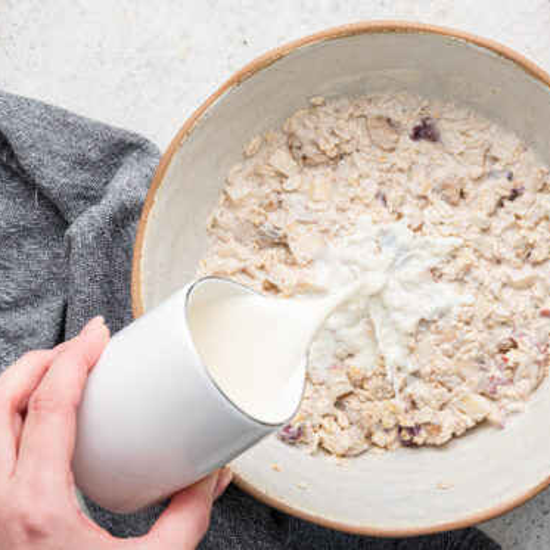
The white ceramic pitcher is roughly seven centimetres across.
